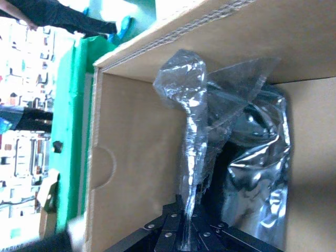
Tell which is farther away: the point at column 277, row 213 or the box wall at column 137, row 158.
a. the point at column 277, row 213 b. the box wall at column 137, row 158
b. the box wall at column 137, row 158
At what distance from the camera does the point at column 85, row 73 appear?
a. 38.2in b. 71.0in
a. 38.2in
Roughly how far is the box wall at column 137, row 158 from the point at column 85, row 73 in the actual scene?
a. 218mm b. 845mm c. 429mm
b. 845mm
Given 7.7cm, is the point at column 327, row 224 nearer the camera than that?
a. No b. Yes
a. No
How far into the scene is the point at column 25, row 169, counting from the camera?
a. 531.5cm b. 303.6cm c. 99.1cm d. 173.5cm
a. 531.5cm
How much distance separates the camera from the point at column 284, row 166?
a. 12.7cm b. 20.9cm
b. 20.9cm
